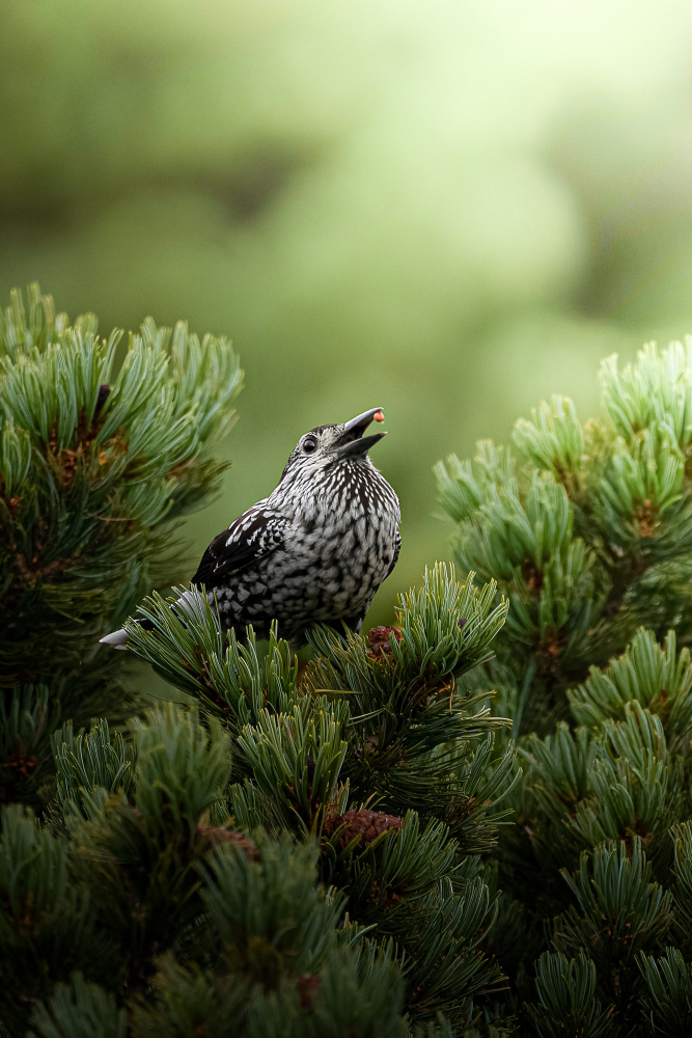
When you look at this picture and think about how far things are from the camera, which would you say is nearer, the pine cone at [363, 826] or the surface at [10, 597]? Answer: the pine cone at [363, 826]
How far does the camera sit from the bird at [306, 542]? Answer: 38.7 inches
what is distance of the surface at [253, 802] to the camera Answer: 28.7 inches
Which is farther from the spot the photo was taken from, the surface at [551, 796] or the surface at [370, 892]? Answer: the surface at [551, 796]
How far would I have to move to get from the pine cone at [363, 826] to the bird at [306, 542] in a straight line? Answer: 12.5 inches
